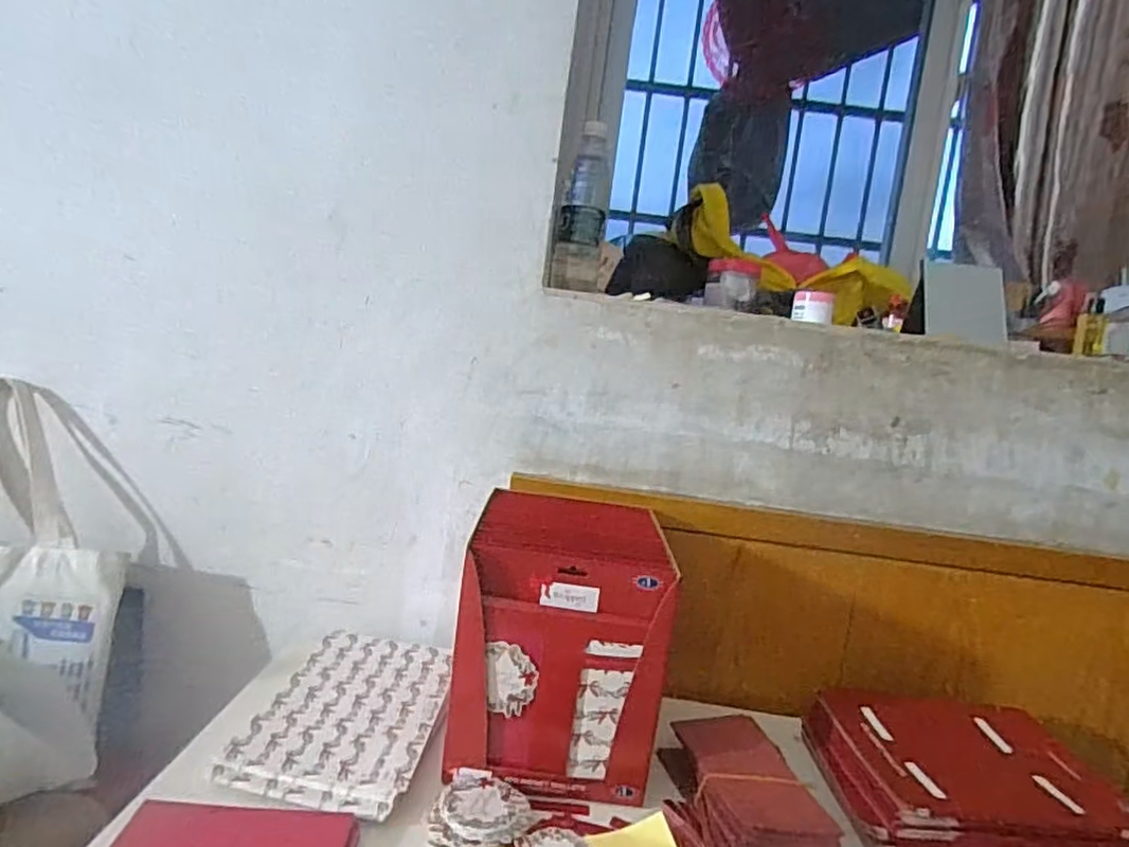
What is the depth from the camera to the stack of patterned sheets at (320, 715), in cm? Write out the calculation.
Edge pixels: (228, 741), (409, 786)
Real size across the line of sight ~ 20.5 cm
Size in the image = sqrt((409 - 228)**2 + (786 - 741)**2) = 187 px
Focal length ~ 660 px
Depth = focal length * real size / size in the image = 660 * 20.5 / 187 = 72.4 cm
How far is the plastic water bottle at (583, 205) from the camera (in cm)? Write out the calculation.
Edge pixels: (595, 119), (573, 290)
Real size across the line of sight ~ 23.3 cm
Size in the image = sqrt((595 - 573)**2 + (290 - 119)**2) = 172 px
Depth = focal length * real size / size in the image = 660 * 23.3 / 172 = 89.4 cm
